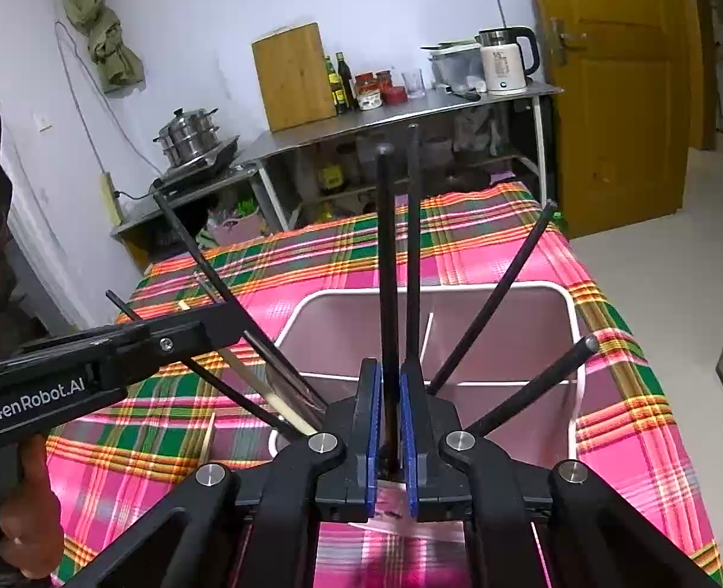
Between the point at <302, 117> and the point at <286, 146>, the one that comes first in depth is the point at <286, 146>.
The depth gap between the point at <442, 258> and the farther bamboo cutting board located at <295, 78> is 0.888 m.
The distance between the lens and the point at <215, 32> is 1.219 m.
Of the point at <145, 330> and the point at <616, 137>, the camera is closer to the point at <145, 330>.
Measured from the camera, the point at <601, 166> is 1.224 m away.
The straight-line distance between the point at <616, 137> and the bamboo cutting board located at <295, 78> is 1.385 m.
